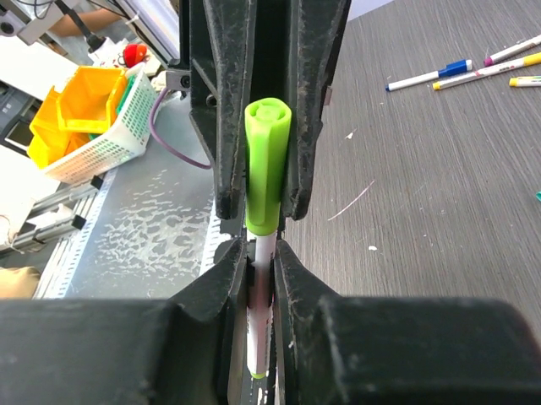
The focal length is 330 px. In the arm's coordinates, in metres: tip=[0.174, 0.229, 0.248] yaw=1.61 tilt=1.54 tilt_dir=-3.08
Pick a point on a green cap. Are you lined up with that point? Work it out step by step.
Green cap: at (267, 117)
Spot straight below the gripper: (374, 360)
Error right in the picture ≈ 0.037 m (as if seen from straight overhead; perspective puts the point's pixel left of the landing spot)
Error up in the picture ≈ -0.008 m (as if seen from straight overhead; perspective puts the point's pixel above the landing spot)
Picture right, in the arm's axes = (cos(yaw), sin(yaw)) = (cos(1.61), sin(1.61)) = (-0.039, 0.999)
Picture up, in the arm's axes = (-sin(yaw), cos(yaw)) = (-0.999, -0.039)
Move = error right × picture right + error up × picture up = 0.037 × (-0.039, 0.999) + (-0.008) × (-0.999, -0.039) = (0.007, 0.037) m
New position = tip + move = (0.174, 0.229) + (0.007, 0.037) = (0.181, 0.266) m
Distance to move = √(0.007² + 0.037²) = 0.038 m
Lined up (within 0.02 m)? 0.038 ≥ 0.02, so no
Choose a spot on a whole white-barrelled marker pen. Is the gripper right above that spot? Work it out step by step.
Whole white-barrelled marker pen: at (461, 67)
Spot straight below the gripper: (374, 360)
Error right in the picture ≈ 0.190 m
Error up in the picture ≈ 0.342 m
Picture right, in the arm's axes = (cos(yaw), sin(yaw)) = (cos(1.61), sin(1.61)) = (-0.039, 0.999)
Picture up, in the arm's axes = (-sin(yaw), cos(yaw)) = (-0.999, -0.039)
Move = error right × picture right + error up × picture up = 0.190 × (-0.039, 0.999) + 0.342 × (-0.999, -0.039) = (-0.349, 0.176) m
New position = tip + move = (0.174, 0.229) + (-0.349, 0.176) = (-0.175, 0.405) m
Distance to move = √((-0.349)² + 0.176²) = 0.391 m
Lined up (within 0.02 m)? 0.391 ≥ 0.02, so no
